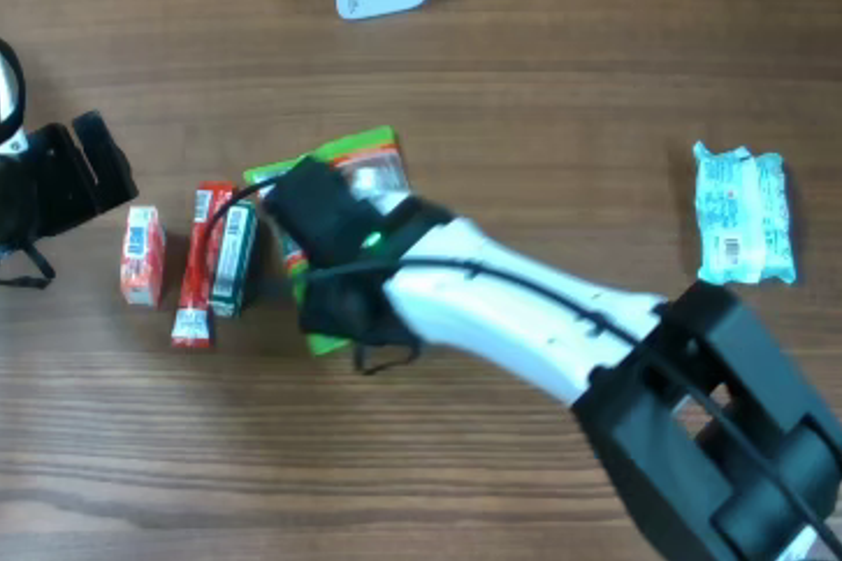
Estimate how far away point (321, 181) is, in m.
0.713
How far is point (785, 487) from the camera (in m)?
0.480
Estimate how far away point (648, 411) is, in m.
0.464
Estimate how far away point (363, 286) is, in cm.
65.4
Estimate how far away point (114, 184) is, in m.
0.727
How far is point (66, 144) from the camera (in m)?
0.706
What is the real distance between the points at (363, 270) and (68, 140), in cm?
22.2
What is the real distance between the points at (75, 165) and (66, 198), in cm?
2.3
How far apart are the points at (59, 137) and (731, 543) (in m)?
0.480
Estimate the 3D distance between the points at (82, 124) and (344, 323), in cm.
24.8
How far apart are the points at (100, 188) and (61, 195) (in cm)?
2.9
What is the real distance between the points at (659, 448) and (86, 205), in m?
0.413
